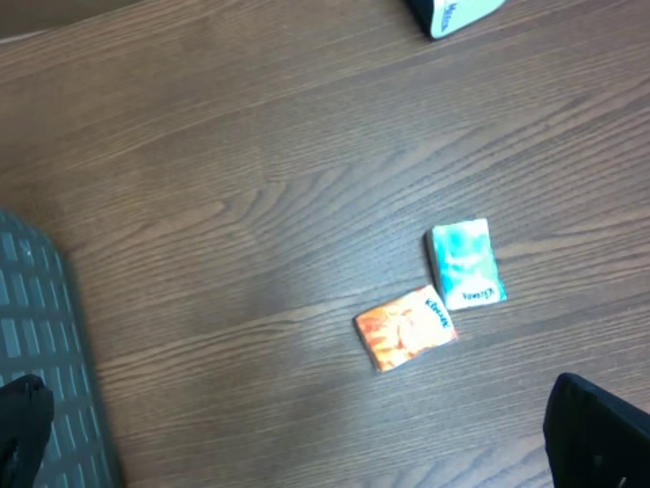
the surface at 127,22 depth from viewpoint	46.9cm
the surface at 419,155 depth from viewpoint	44.0cm
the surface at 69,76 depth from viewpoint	45.8cm
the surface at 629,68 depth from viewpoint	45.4cm
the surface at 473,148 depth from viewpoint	44.1cm
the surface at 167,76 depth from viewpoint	45.7cm
